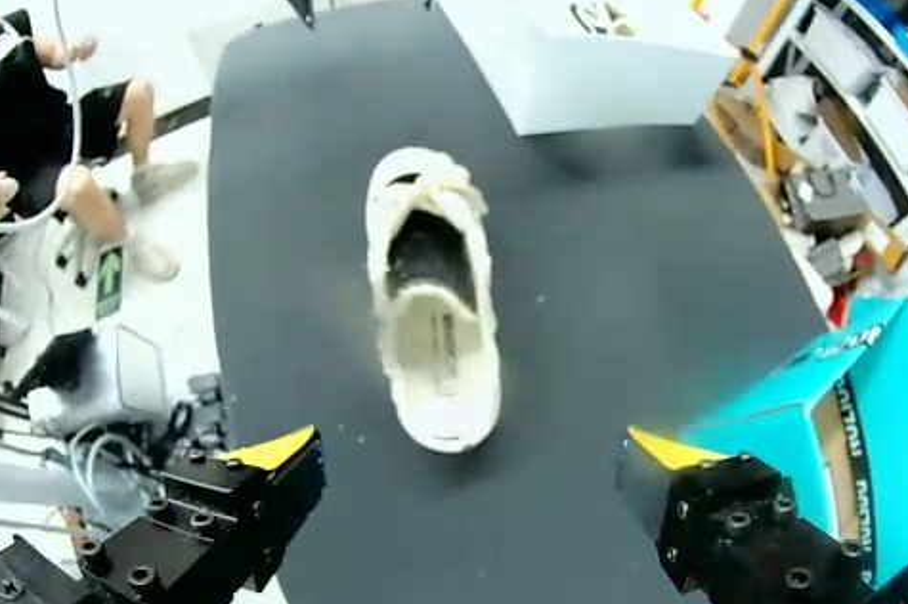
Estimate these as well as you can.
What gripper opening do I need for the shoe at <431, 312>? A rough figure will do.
Best guess: 8cm.
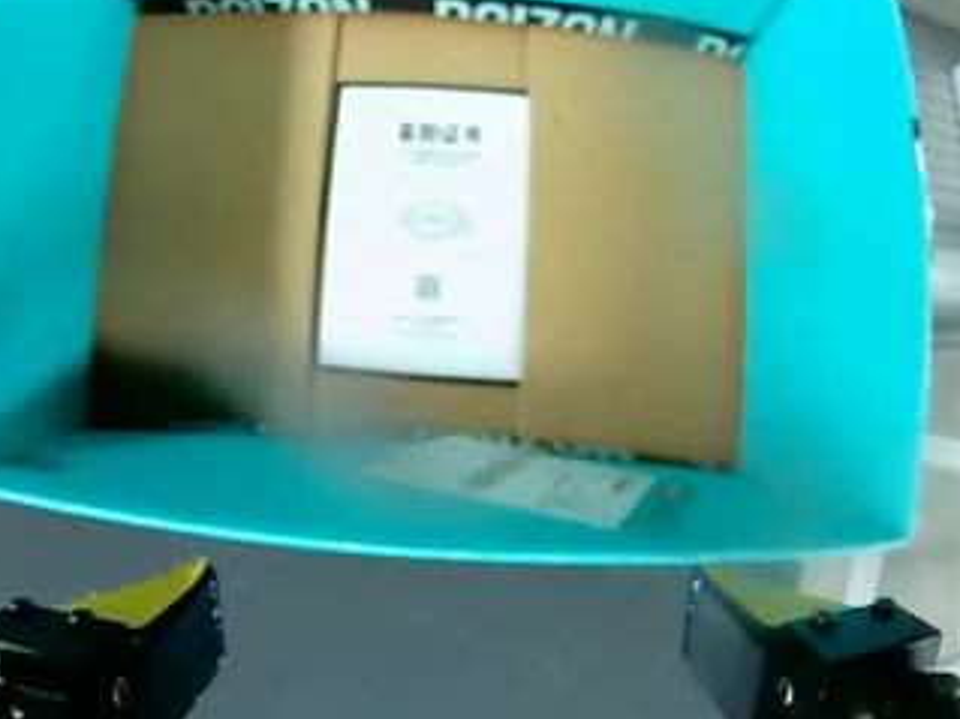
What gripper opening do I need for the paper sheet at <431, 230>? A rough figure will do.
Best guess: 11cm.
